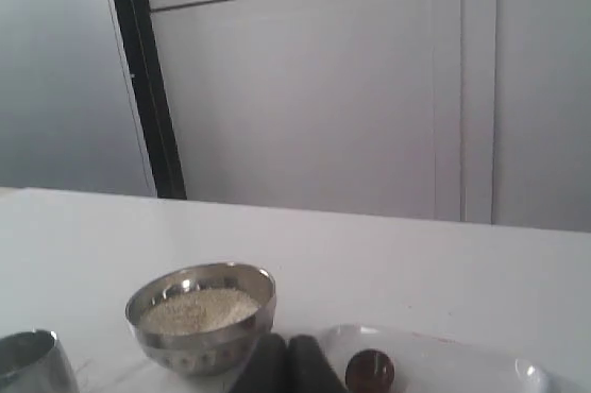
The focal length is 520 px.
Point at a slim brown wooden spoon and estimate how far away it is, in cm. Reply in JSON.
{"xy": [368, 377], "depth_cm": 42.5}
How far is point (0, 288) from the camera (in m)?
0.73
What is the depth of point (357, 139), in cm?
124.7
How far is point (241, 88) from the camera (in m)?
1.35
